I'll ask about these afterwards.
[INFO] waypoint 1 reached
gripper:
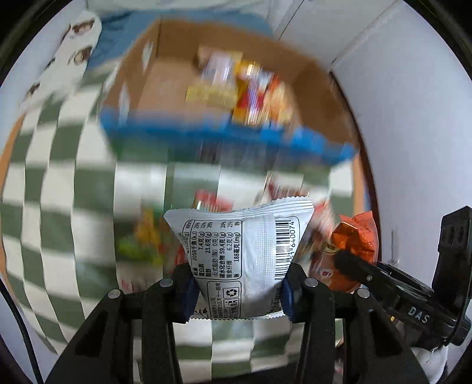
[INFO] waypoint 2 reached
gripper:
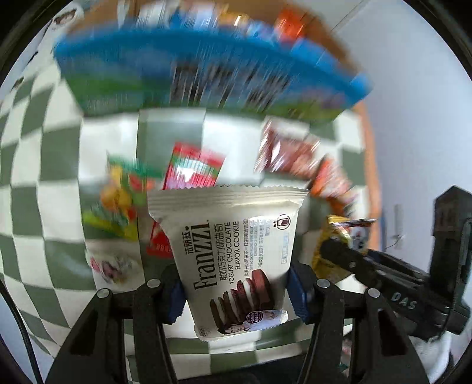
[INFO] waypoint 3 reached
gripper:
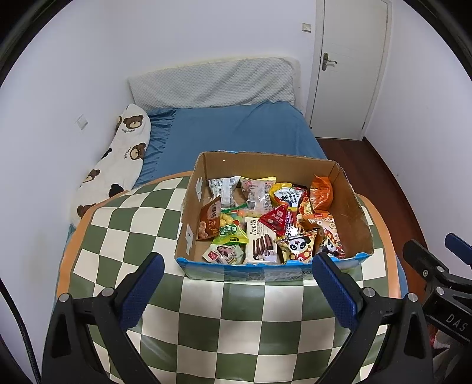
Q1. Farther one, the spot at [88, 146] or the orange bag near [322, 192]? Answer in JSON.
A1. {"value": "spot at [88, 146]"}

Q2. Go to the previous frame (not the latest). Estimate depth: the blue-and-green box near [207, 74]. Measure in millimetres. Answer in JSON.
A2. {"value_mm": 171}

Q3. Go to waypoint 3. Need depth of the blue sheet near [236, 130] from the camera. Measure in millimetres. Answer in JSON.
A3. {"value_mm": 1159}

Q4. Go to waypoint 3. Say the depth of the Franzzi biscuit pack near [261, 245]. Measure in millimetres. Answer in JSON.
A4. {"value_mm": 325}

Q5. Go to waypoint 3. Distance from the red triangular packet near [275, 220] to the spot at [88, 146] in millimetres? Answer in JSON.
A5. {"value_mm": 1172}

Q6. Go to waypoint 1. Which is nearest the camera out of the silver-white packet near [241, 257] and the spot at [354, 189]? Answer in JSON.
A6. {"value": "silver-white packet near [241, 257]"}

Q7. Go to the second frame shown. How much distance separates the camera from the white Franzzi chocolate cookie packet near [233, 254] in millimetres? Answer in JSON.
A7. {"value_mm": 85}

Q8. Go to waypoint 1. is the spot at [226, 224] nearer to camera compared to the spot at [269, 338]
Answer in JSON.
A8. {"value": true}

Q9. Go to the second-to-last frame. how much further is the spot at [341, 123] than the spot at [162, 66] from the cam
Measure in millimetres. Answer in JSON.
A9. {"value_mm": 166}

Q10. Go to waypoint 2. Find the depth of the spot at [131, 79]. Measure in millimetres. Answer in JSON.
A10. {"value_mm": 151}

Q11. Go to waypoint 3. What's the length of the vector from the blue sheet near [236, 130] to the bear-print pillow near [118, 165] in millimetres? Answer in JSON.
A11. {"value_mm": 790}

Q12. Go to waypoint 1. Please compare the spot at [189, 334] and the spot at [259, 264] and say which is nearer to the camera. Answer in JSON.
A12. {"value": "spot at [259, 264]"}

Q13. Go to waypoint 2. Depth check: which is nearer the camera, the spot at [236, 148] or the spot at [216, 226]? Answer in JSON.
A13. {"value": "spot at [216, 226]"}

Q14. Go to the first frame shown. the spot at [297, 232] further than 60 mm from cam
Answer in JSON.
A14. {"value": true}

